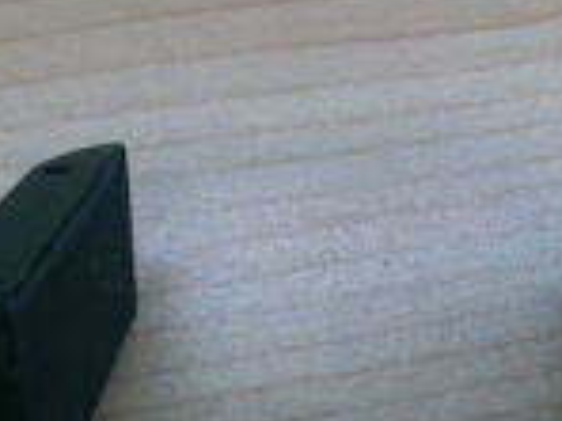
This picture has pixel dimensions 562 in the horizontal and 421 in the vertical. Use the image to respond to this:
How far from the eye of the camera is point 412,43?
0.433 ft

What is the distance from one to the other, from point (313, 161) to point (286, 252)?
0.049 ft

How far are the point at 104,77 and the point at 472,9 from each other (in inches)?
2.41

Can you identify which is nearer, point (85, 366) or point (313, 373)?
point (85, 366)

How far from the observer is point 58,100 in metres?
0.127

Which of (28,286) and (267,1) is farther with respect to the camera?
(267,1)

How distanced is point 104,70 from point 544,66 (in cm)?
7.0

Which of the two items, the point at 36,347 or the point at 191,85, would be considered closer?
the point at 36,347

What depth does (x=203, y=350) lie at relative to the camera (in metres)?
0.111

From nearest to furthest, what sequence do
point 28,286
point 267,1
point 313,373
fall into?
point 28,286
point 313,373
point 267,1

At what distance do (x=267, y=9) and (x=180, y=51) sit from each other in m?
0.016

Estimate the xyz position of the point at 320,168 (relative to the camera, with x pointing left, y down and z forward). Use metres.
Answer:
(-0.006, -0.006, 0.123)

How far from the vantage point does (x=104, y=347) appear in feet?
0.281

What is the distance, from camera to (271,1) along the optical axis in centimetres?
13.5

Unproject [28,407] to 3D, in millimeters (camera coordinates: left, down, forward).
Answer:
(20, 16, 68)

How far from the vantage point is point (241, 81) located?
129 mm

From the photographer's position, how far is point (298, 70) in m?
0.130

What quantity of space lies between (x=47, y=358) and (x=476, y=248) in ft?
0.218

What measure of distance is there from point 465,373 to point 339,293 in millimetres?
20

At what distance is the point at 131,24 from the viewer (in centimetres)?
13.3

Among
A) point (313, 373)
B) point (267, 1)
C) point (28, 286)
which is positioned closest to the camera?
point (28, 286)

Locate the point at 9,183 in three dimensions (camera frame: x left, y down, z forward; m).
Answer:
(0.039, -0.004, 0.121)

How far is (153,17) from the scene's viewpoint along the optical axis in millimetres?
134
